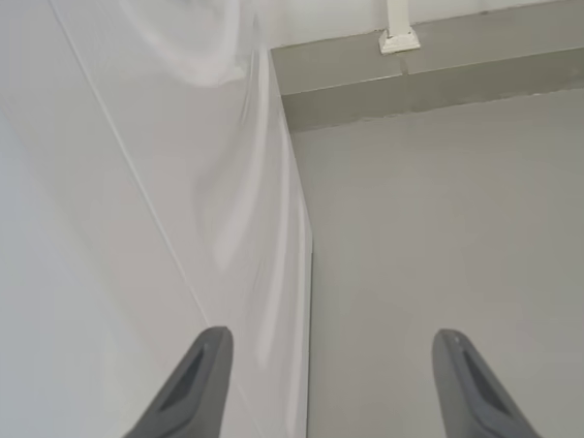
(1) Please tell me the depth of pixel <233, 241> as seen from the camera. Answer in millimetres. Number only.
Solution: 294
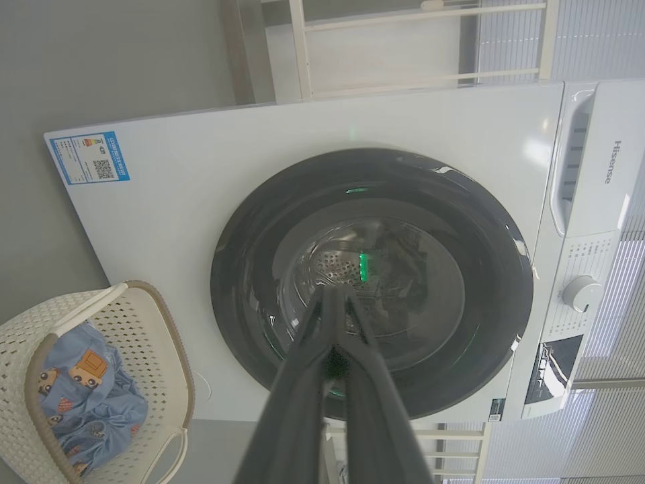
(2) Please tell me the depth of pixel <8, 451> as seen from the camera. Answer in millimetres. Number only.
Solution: 364
